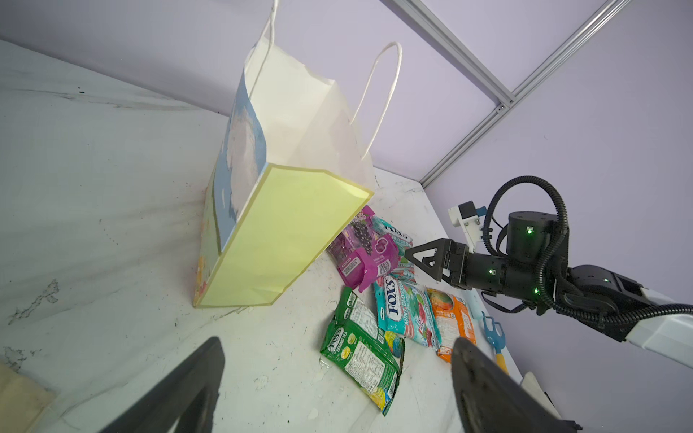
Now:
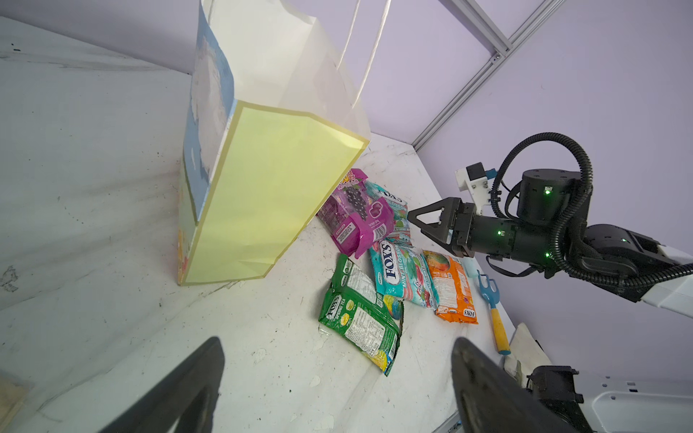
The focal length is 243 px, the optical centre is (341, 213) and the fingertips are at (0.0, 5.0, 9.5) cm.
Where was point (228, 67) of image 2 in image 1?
[262, 133]
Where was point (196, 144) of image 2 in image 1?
[227, 187]
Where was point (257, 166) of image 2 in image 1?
[277, 210]
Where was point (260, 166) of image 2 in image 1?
[280, 210]
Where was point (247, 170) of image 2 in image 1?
[268, 213]
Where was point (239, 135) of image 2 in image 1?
[266, 187]
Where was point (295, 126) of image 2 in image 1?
[312, 180]
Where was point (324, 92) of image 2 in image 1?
[338, 141]
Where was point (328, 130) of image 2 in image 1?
[340, 183]
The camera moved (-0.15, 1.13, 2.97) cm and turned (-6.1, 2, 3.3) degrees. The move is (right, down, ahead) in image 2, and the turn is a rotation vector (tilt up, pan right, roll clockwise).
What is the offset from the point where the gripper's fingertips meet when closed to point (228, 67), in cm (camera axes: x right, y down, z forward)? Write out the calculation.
In image 1: (262, 133)
Lens distortion: small
Without the rotation = (262, 133) rotated by (6.1, -2, -3.3) degrees = (243, 107)
Parallax in y = 107 - 67 = 40 px
Pixels from centre = 107 - 213 = -106 px
Depth = (focal length · move down - pixels from centre · move ahead) / parallax = (243 · 1.13 - (-106) · 2.97) / 40 = (274.59 - (-314.82)) / 40 = 589.41 / 40 = 14.7 cm
Right of the camera ≈ -6.9 cm
Down from the camera ≈ -8.2 cm
From the fingertips = (right, down, depth) - fingertips = (-6.9, -8.2, 14.7) - (0.0, 5.0, 9.5) = (-6.9, -13.2, 5.2) cm
Would the fingertips close on that exact spot? no
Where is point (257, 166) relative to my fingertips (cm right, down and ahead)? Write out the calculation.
In image 1: (277, 210)
Lens distortion: small, but non-square pixels can throw off triangulation
Depth by eye ≈ 18.2 cm
Right of the camera ≈ -6.3 cm
Down from the camera ≈ -3.3 cm
From the fingertips = (right, down, depth) - fingertips = (-6.3, -3.3, 18.2) - (0.0, 5.0, 9.5) = (-6.3, -8.3, 8.7) cm
Would the fingertips close on that exact spot? no
